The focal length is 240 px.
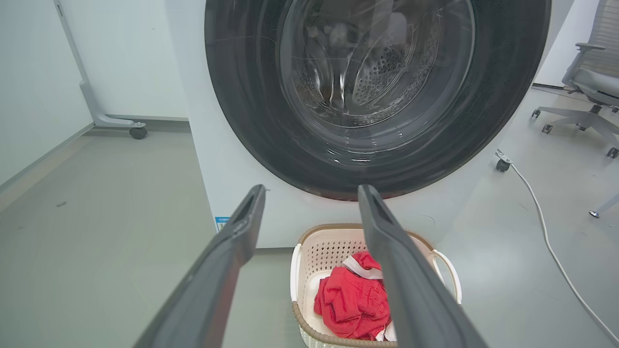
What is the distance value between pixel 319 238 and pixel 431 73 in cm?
39.1

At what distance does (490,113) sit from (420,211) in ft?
0.862

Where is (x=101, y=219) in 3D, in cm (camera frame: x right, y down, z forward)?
(-62.6, 10.3, 68.6)

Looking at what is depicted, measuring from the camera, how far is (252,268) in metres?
0.613

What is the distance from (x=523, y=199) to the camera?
0.973m

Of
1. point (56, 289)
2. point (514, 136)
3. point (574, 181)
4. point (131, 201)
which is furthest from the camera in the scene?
point (514, 136)

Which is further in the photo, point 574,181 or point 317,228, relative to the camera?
point 574,181

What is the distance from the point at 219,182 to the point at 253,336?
329mm

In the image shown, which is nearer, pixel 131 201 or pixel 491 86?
pixel 491 86

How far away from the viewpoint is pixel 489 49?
0.349m

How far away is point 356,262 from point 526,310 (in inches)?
18.84

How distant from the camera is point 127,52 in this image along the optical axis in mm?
1003

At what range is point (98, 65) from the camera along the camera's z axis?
101.4 cm

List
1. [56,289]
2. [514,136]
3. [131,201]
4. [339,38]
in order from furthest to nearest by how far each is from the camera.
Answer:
[514,136] > [131,201] > [56,289] > [339,38]

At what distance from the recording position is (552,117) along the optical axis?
6.297ft

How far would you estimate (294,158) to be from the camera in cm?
43.0

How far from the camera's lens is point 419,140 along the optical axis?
0.442 meters

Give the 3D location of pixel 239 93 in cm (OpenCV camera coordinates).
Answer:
(-10.7, -14.0, 35.6)

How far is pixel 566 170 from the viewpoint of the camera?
122.8 centimetres

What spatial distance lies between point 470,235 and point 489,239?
0.210 feet

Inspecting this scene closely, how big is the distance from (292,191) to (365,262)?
22.2 cm

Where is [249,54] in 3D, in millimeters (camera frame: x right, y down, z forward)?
(-86, -184, 328)

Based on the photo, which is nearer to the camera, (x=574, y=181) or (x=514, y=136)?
(x=574, y=181)
